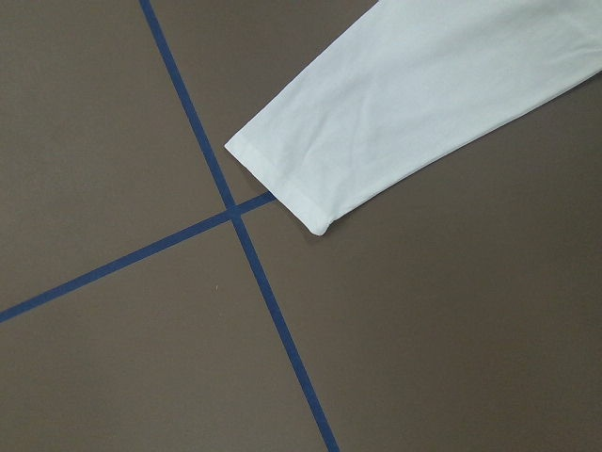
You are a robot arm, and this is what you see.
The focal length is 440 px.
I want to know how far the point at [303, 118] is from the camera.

41.7 cm.

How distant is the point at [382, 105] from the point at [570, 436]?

33.9 cm.

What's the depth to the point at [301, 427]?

40.6 cm.

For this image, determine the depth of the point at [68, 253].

43.6 cm.

